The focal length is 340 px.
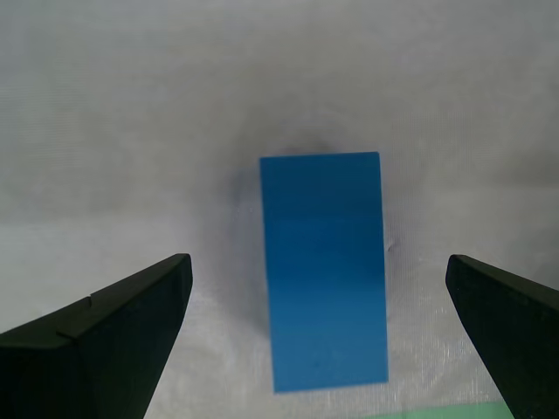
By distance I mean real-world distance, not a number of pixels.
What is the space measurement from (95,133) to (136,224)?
4.1cm

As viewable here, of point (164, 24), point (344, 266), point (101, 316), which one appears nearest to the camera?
point (101, 316)

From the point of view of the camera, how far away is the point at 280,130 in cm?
14.5

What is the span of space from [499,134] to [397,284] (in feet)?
0.26

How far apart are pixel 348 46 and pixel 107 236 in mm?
129

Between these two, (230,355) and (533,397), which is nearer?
(533,397)

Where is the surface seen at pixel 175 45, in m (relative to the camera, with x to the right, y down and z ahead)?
(-0.045, -0.069, 0.140)

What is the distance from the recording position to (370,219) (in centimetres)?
11.1

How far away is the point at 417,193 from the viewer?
0.15 m

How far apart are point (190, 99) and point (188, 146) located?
0.063 feet

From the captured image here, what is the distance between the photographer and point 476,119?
149 millimetres

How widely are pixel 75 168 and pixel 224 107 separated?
6.7 cm

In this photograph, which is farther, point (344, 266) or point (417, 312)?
point (417, 312)

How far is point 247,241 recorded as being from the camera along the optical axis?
14.6 cm

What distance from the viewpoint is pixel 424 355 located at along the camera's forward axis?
0.15 metres

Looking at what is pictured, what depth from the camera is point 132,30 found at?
0.14 m

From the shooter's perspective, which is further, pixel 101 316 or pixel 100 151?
pixel 100 151

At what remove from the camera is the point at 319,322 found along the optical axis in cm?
11.1

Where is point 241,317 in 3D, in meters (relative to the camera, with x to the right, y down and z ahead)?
(-0.019, 0.045, 0.147)

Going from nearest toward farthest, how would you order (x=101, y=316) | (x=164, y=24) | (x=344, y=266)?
(x=101, y=316) → (x=344, y=266) → (x=164, y=24)

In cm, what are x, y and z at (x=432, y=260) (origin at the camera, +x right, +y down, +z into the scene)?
(6.6, 2.1, 15.2)

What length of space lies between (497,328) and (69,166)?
15.9cm

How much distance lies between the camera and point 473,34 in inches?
5.77
